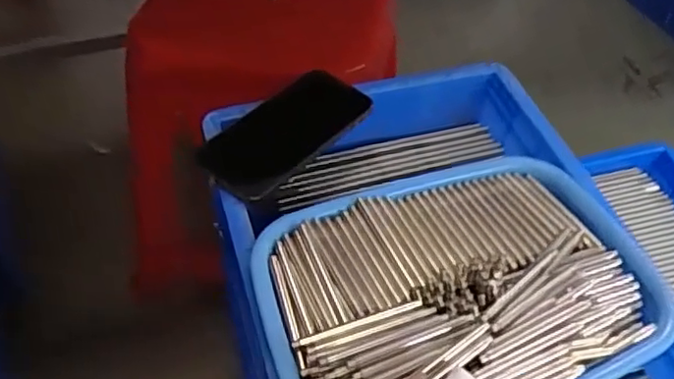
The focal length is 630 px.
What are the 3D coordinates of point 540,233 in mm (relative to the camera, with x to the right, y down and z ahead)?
(162, 35, 502)

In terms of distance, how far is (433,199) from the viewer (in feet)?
1.70

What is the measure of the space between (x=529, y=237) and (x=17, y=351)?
820 millimetres

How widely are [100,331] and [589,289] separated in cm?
79.7

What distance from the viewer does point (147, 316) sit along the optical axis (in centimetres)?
101.6

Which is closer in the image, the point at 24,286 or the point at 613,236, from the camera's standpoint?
the point at 613,236

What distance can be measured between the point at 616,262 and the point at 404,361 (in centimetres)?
19.0

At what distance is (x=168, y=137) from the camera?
0.82 m

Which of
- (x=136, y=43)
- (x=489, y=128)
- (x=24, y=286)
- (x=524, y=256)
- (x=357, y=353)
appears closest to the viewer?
(x=357, y=353)

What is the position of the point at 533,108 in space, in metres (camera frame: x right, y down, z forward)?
(0.186, -0.077, 0.598)

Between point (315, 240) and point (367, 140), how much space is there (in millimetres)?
187

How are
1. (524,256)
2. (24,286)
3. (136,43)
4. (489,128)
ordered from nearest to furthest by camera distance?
1. (524,256)
2. (489,128)
3. (136,43)
4. (24,286)

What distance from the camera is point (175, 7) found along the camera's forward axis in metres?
0.73

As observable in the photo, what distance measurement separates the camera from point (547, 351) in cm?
41.4

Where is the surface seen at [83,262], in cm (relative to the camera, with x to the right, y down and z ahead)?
(-40.4, 11.6, 100.4)

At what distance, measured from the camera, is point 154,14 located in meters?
0.73

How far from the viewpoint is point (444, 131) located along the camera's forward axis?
2.107 ft

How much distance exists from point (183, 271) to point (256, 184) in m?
0.56

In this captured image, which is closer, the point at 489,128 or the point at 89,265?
the point at 489,128

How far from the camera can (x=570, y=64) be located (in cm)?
141.1

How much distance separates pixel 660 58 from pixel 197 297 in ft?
3.81

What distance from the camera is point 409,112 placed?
621mm

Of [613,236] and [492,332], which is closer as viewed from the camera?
[492,332]
